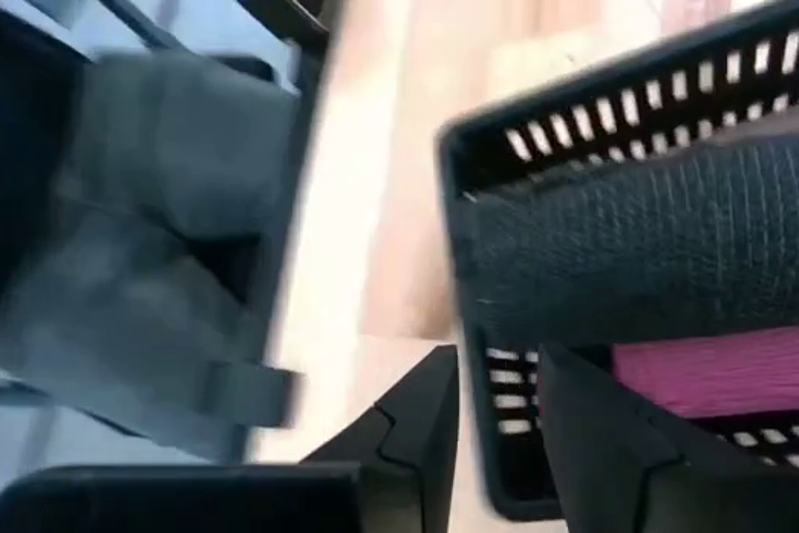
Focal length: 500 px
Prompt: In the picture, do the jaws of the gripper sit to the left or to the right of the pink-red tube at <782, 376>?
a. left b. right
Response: a

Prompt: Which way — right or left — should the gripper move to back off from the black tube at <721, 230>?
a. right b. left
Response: b

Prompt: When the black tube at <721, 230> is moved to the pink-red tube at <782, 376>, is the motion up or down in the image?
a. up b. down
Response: b

